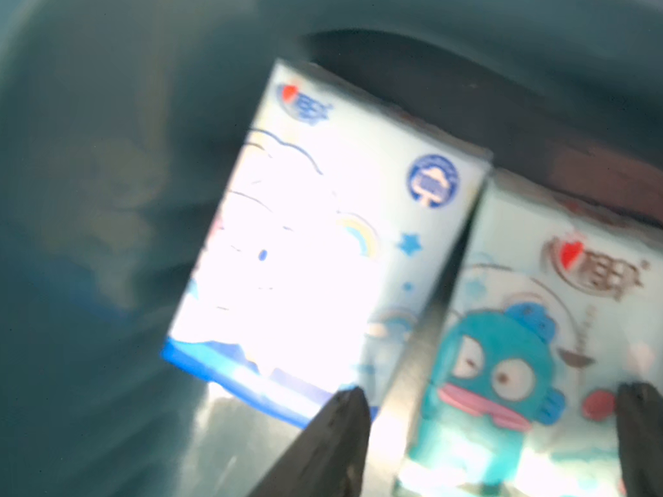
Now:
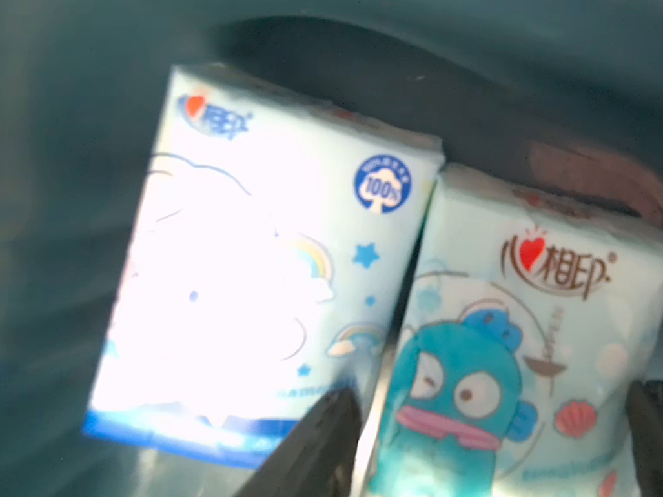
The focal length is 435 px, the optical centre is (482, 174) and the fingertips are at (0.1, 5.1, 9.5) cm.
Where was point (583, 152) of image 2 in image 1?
[618, 164]
